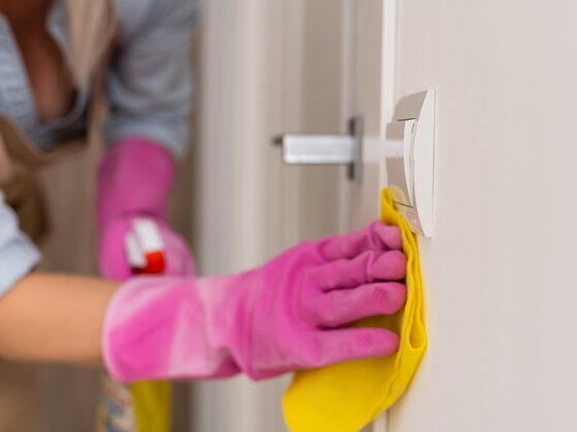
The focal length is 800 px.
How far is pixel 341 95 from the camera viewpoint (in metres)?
0.63

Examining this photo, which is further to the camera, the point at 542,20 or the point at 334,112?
the point at 334,112

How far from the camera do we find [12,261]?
635 millimetres

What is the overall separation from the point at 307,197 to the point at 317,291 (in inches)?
9.5

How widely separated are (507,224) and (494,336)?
4 centimetres

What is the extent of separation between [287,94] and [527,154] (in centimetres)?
48

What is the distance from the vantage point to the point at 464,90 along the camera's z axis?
0.33 meters

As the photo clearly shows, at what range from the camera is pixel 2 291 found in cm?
62

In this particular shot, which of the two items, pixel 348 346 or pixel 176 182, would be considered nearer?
pixel 348 346

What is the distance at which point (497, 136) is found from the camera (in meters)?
0.29

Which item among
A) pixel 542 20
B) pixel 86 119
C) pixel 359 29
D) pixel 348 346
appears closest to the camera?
pixel 542 20

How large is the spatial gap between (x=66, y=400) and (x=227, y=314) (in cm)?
97

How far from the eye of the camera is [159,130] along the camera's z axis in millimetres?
1050

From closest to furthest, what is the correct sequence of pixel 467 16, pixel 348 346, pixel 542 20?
pixel 542 20
pixel 467 16
pixel 348 346

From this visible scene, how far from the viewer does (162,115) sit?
1.06 meters

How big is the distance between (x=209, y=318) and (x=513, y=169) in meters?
0.32

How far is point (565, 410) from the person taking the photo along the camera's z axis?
249mm

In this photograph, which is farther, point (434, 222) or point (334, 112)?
point (334, 112)

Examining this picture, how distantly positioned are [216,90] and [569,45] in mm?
740

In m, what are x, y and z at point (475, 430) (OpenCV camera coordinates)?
(0.07, 0.08, 0.32)

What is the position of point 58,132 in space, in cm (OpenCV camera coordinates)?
(-28, -10, 98)

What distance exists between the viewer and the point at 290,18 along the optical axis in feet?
2.33

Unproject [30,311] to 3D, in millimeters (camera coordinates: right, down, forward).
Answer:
(-202, 75, 627)
